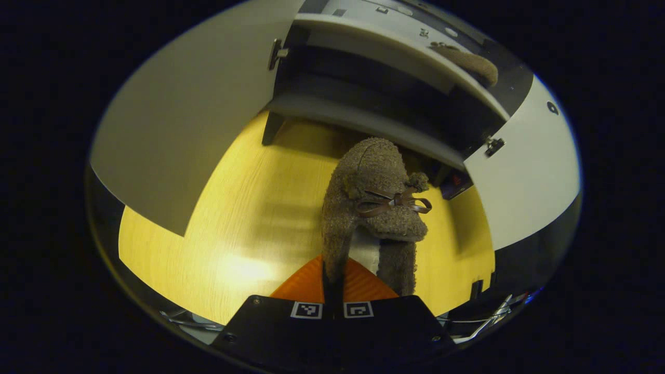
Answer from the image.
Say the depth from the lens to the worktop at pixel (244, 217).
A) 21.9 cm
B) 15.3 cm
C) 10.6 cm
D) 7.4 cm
A)
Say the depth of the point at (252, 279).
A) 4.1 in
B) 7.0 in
B)
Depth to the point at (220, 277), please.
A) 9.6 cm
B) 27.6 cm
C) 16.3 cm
C)
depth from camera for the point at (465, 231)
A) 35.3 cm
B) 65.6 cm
A)
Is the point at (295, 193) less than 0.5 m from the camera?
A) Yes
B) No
A)
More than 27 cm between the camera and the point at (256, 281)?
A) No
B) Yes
A)
